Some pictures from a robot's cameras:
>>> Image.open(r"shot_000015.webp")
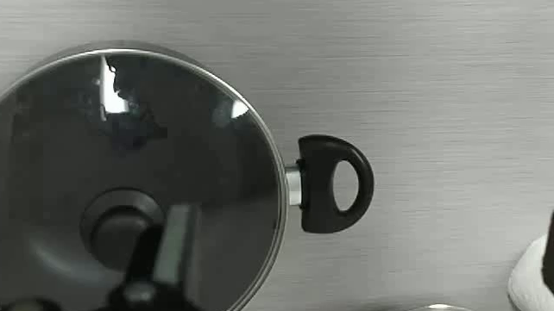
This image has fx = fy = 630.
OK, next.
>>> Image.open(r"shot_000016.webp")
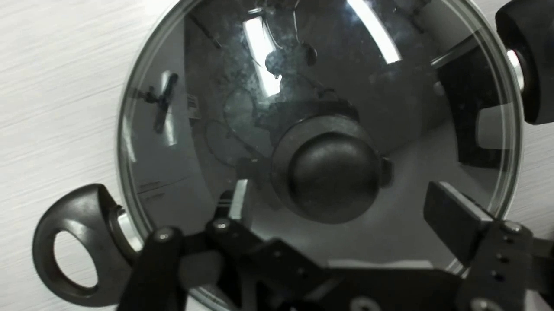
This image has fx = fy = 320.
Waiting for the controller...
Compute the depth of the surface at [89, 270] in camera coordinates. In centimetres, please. 34
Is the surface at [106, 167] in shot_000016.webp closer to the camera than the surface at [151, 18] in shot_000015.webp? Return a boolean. True
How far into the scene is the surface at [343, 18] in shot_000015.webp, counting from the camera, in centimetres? 58
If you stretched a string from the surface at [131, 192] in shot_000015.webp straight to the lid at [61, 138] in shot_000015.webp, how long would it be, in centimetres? 7
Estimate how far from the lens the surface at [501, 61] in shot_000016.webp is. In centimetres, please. 18
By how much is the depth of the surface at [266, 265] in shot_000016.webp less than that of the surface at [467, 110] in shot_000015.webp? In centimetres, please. 54
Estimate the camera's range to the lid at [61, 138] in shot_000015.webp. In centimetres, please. 47
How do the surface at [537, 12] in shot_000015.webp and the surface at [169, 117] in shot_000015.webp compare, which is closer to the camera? surface at [169, 117] in shot_000015.webp
